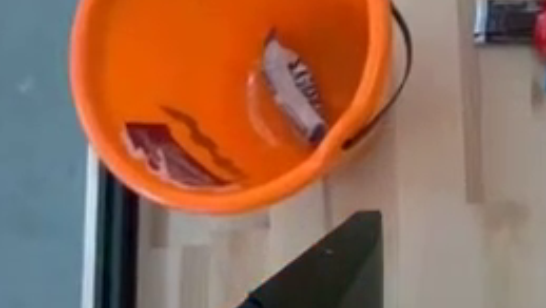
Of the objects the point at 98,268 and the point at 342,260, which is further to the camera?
the point at 98,268

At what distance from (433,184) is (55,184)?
1270mm

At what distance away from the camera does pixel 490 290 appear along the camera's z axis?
0.408 m

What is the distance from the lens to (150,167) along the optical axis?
36.7 centimetres

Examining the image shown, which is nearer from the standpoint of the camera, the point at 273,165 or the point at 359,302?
the point at 359,302

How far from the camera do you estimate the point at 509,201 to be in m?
0.408

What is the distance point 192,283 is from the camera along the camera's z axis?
48.6 cm

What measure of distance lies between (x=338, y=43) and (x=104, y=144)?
0.160 metres

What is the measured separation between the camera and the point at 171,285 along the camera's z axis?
492 millimetres

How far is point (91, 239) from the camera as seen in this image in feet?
1.669

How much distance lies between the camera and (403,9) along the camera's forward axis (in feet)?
1.474

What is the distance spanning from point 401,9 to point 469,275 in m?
0.180

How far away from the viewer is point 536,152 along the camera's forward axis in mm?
405

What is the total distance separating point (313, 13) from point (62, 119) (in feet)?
4.077

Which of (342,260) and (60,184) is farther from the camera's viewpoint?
(60,184)

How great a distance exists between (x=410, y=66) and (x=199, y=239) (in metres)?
0.185

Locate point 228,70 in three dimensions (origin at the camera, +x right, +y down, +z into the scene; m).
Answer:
(-0.026, -0.054, 0.453)

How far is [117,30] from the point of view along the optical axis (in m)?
0.389

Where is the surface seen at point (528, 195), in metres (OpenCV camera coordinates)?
(0.157, 0.026, 0.404)

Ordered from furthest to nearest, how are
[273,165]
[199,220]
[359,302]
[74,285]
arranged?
1. [74,285]
2. [199,220]
3. [273,165]
4. [359,302]

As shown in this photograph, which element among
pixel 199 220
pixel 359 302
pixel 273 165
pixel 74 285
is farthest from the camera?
pixel 74 285

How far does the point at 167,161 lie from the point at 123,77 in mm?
53

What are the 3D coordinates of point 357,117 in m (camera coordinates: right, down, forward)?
(0.039, -0.017, 0.308)
